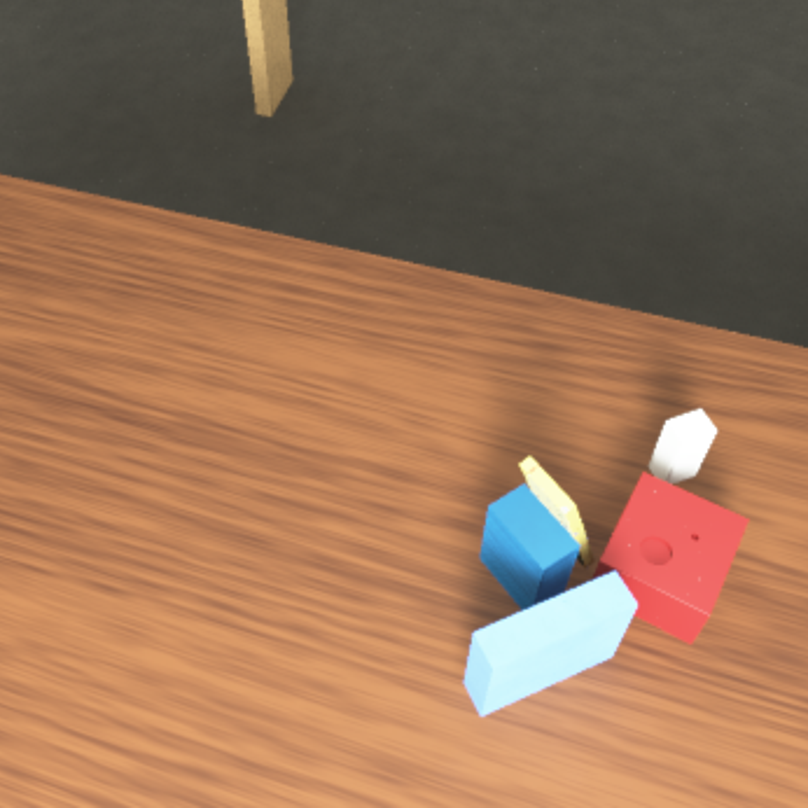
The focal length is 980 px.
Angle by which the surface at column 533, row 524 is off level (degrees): 0
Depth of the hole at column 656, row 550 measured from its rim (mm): 6
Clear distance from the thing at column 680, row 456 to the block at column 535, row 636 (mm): 145
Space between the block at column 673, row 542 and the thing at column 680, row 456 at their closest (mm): 29
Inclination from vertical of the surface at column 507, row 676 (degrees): 0
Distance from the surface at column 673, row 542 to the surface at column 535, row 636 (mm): 156
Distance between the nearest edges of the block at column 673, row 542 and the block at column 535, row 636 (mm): 25
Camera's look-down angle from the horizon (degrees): 55
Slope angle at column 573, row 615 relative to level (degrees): 1
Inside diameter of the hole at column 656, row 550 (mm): 24
